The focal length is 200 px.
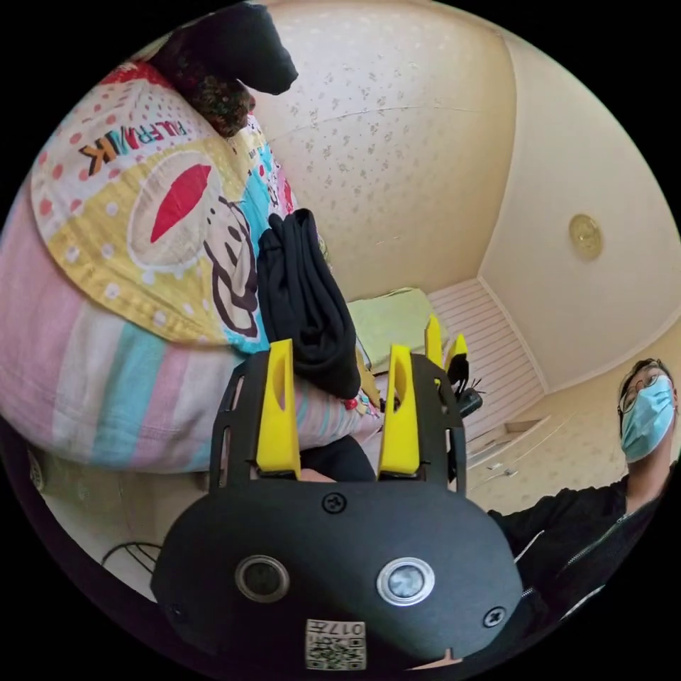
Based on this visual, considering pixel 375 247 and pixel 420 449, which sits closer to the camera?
pixel 420 449

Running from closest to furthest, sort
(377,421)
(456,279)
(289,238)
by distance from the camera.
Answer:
1. (289,238)
2. (377,421)
3. (456,279)

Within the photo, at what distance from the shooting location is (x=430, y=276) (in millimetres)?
2825

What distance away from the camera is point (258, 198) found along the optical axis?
1.300ft

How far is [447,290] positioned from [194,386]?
12.354 ft

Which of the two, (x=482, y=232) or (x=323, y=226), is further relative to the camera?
(x=482, y=232)

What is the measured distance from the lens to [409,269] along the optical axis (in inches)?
102.40

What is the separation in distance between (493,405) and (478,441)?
568 millimetres

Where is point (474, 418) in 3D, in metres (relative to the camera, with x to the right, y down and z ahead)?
(1.877, 1.002, 2.373)

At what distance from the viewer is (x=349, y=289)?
2.653 m

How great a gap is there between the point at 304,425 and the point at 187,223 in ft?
0.868

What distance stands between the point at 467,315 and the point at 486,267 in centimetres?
92.5

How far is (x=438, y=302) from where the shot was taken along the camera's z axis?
3138mm

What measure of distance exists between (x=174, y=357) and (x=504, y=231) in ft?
11.440

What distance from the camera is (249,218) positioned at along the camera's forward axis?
0.885ft

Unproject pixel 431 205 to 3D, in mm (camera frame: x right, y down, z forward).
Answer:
(974, -1557, 1739)

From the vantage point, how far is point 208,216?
0.142 metres

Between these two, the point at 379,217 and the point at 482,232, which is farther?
the point at 482,232

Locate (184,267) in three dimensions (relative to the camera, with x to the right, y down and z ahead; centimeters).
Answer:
(-10.7, -5.4, 10.3)

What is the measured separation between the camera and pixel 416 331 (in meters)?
2.618

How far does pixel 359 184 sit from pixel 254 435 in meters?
2.022

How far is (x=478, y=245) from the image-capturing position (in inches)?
94.59

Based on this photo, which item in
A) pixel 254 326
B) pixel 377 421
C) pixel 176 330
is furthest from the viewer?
pixel 377 421
